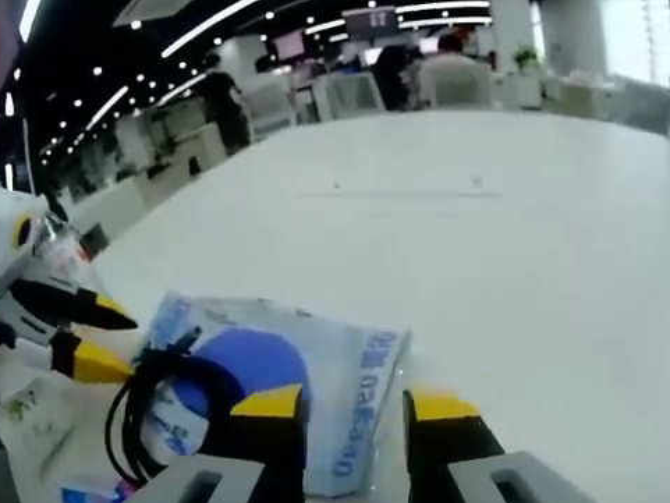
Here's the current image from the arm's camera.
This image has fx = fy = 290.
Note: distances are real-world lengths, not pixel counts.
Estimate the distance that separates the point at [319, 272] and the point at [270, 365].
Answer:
4.3 inches.
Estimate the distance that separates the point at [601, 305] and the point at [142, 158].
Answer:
218.2 inches.
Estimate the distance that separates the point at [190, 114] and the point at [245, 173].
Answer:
190.7 inches.
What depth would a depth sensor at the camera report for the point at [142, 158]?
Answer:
161.9 inches.
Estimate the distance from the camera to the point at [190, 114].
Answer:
169.2 inches.
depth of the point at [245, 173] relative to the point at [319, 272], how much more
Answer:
15.2 inches.
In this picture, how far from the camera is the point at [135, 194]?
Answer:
66.6 inches.
